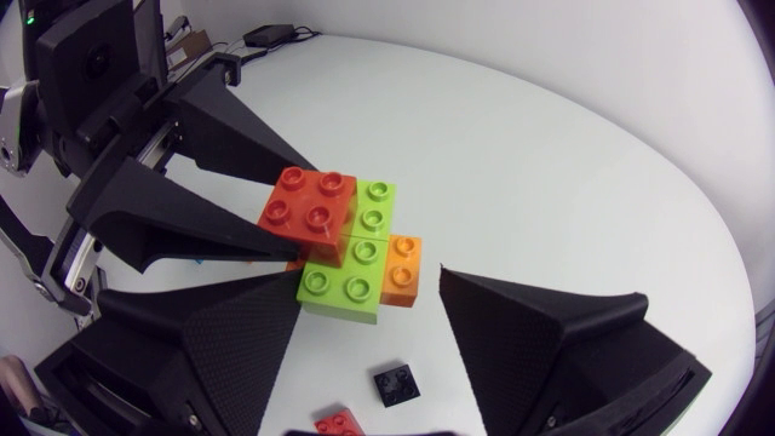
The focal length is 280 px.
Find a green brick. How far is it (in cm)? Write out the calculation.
Position in the image: (340, 291)
Opposite edges: (304, 271), (381, 283)
Size in pixels = √((381 − 304)² + (283 − 271)²) = 78 px
True size ≈ 2.9 cm
Distance = focal length × true size / size in pixels = 280 × 2.9 / 78 = 10.4 cm
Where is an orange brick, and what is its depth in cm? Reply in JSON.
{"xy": [402, 264], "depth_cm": 11.7}
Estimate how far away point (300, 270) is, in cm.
10.2
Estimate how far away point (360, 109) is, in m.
0.47
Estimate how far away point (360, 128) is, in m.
0.43
